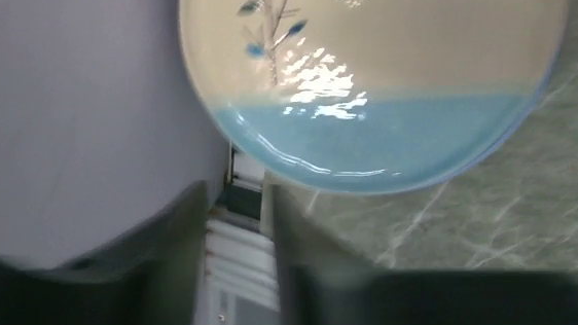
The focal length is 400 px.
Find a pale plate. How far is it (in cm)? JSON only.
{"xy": [371, 39], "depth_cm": 23.5}
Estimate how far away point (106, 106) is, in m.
0.242
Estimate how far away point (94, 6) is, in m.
0.214
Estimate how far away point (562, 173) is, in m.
0.271
